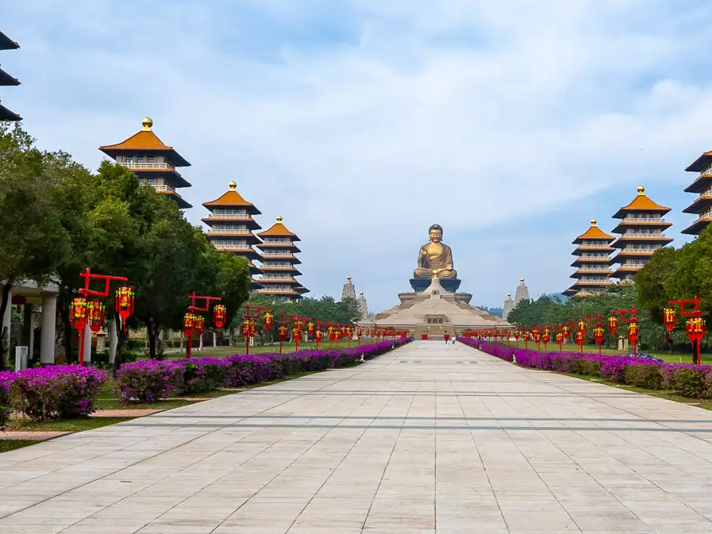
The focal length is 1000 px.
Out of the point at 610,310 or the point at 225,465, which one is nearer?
the point at 225,465

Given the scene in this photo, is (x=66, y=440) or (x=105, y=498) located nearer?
(x=105, y=498)

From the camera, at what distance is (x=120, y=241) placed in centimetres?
3826

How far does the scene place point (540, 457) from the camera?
47.5 ft

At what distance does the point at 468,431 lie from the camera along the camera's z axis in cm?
1832

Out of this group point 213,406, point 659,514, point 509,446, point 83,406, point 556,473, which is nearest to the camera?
point 659,514

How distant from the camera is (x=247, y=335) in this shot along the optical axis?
49.1 m

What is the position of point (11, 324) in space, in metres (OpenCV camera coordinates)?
(-17.32, 2.84, 52.67)

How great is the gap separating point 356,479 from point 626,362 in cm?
2415

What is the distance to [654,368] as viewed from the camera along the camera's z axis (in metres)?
30.9

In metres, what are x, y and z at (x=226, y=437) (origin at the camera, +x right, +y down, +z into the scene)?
(-2.09, 2.78, 16.94)

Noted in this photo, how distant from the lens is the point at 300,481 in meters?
12.0

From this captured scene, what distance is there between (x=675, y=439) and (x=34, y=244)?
67.1 feet

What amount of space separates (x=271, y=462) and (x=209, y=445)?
2.36m

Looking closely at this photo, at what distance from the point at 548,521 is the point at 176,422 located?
11493 mm

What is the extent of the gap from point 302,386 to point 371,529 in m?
23.6

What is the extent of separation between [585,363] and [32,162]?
22.7 metres

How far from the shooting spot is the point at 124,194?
42.4 metres

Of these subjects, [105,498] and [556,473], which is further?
[556,473]

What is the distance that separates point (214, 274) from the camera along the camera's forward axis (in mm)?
55503

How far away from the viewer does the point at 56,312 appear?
50340 mm

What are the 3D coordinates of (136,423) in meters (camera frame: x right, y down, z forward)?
(-4.08, 2.90, 19.45)

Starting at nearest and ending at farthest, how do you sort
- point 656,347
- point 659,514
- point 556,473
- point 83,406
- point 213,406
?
point 659,514 → point 556,473 → point 83,406 → point 213,406 → point 656,347
